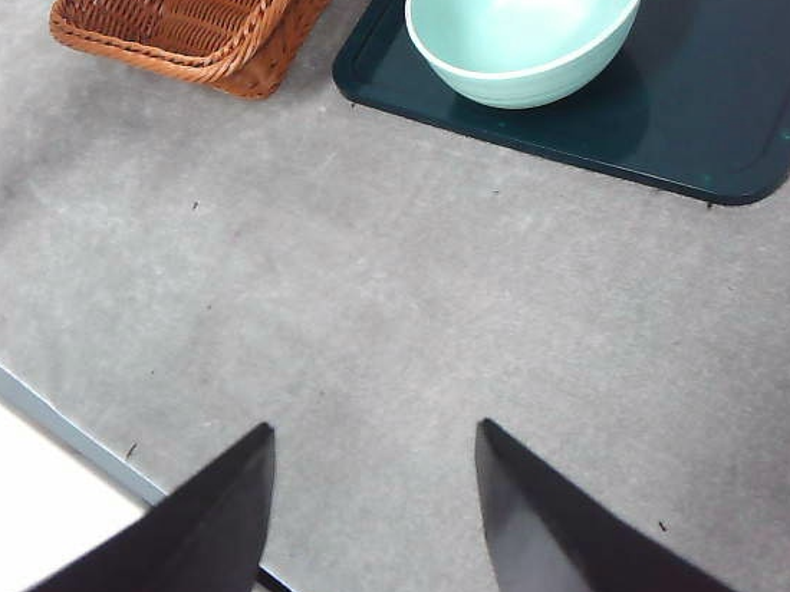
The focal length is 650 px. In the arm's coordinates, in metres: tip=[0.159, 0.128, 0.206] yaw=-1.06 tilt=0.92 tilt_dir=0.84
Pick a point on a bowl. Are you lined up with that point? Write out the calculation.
Bowl: pixel (526, 17)
Spot straight below the gripper: (540, 547)
Gap right in the image ≈ 0.026 m (measured in the arm's xy plane; from this camera angle, the point appears left of the landing spot)
Gap up in the image ≈ 0.288 m
Image right, in the arm's axes = (cos(yaw), sin(yaw)) = (cos(-1.06), sin(-1.06)) = (0.489, -0.872)
Image up, in the arm's axes = (-sin(yaw), cos(yaw)) = (0.872, 0.489)
Move = gap right × image right + gap up × image up = 0.026 × (0.489, -0.872) + 0.288 × (0.872, 0.489) = (0.264, 0.118) m
Goal = tip + move = (0.159, 0.128) + (0.264, 0.118) = (0.423, 0.246) m
Distance to move = √(0.264² + 0.118²) = 0.289 m
Lined up (within 0.02 m)? 0.289 ≥ 0.02, so no
